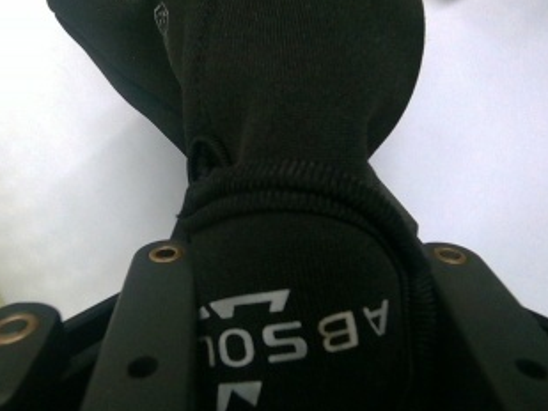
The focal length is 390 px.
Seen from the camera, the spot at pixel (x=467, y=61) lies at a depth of 0.214 meters.
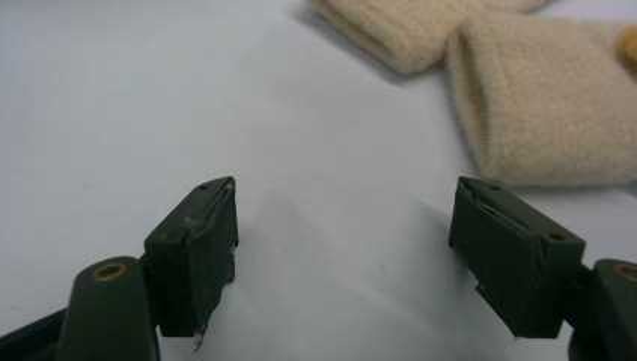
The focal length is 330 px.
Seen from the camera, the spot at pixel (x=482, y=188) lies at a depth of 0.085 meters.
